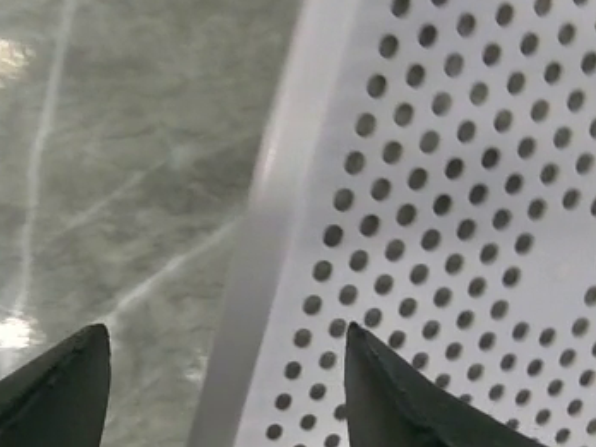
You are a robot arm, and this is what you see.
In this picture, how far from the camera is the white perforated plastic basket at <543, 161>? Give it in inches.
The white perforated plastic basket at <543, 161> sits about 8.9 inches away.
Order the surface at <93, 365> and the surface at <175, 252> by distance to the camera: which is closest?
It's the surface at <93, 365>.
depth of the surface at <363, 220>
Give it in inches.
8.7 inches.
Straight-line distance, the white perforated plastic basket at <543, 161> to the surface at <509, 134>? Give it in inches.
About 0.6 inches apart.
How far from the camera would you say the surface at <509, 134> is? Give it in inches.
It's about 8.6 inches away.
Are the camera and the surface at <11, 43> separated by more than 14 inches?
no
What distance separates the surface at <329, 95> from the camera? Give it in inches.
It's 8.2 inches away.
